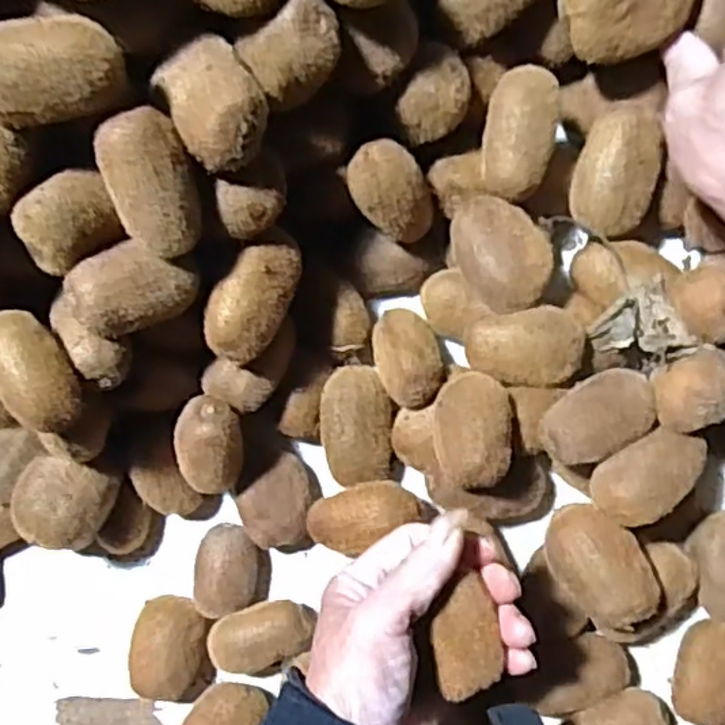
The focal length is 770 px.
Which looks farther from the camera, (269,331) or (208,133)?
(269,331)

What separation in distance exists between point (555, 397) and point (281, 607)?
0.690 feet

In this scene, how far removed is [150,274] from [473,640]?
0.775ft

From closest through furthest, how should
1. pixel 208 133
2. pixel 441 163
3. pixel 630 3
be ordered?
pixel 208 133 < pixel 630 3 < pixel 441 163

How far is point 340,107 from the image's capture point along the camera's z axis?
1.403 feet

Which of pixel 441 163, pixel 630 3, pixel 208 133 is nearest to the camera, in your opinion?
pixel 208 133

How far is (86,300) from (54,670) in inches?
11.26

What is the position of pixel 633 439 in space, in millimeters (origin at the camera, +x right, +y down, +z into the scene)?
(146, 44, 416)

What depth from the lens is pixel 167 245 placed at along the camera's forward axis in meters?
0.377

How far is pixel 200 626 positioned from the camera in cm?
47.1

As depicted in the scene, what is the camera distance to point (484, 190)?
449 mm

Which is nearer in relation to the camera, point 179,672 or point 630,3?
point 630,3

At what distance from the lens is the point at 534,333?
1.401ft

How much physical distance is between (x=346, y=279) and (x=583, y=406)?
160 mm

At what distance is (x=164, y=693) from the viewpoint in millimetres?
460

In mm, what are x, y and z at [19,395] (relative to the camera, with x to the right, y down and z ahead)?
(-168, 18, 377)

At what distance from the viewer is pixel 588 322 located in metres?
0.457

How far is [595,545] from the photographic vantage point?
40.6cm

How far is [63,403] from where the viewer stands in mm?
382

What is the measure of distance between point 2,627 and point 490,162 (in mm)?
443

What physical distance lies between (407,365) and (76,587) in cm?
28.8

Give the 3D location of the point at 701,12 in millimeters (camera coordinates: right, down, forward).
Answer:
(172, -172, 433)
